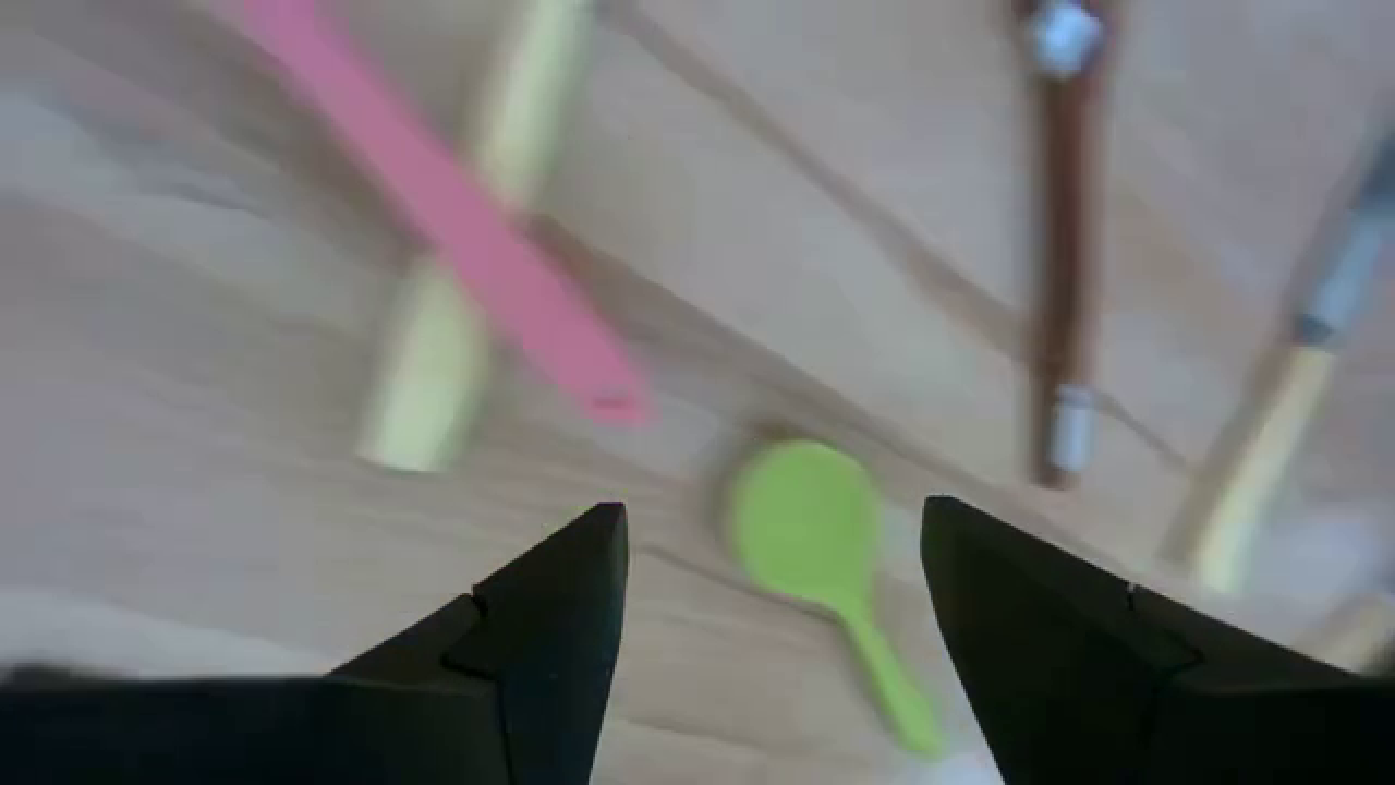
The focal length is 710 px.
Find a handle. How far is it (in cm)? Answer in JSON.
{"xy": [1252, 476], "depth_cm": 27.5}
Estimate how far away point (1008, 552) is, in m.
0.08
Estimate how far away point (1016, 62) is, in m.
0.17
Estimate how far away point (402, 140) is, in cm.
13.0
